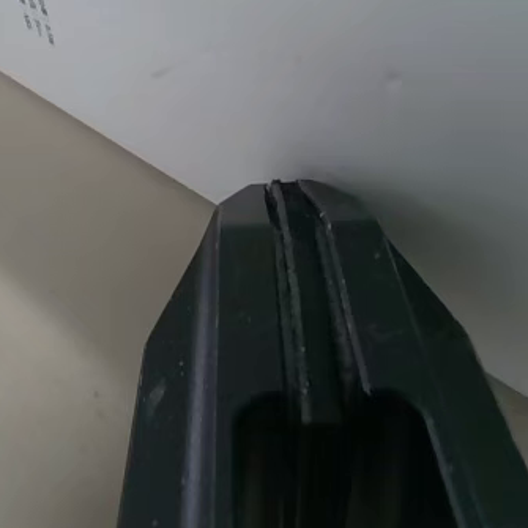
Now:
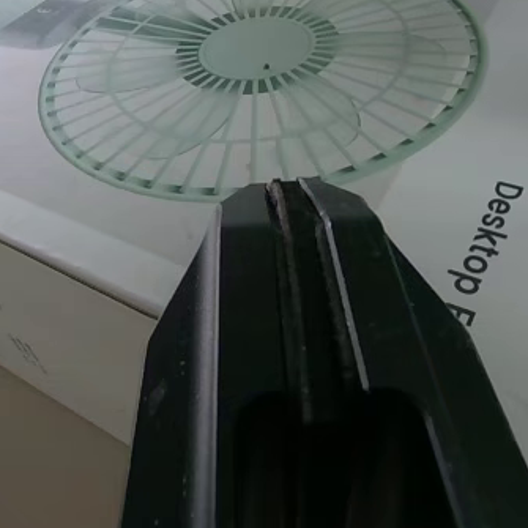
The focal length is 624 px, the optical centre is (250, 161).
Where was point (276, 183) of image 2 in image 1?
on the gripper
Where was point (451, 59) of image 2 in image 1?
out of view
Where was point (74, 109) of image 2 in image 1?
out of view
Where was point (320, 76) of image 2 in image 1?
out of view
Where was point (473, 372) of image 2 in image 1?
on the gripper
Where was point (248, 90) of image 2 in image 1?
out of view
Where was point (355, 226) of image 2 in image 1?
on the gripper
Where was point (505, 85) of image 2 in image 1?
out of view
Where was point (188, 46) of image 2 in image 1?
out of view
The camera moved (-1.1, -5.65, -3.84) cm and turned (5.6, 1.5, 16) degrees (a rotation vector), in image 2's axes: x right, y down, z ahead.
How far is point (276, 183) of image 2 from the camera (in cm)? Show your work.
Match in image 1: it moves with the camera, so can't triangulate
Estimated depth ~ 10.2 cm
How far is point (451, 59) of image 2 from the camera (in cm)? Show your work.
Match in image 1: out of view, so can't triangulate
Estimated depth ~ 13.9 cm
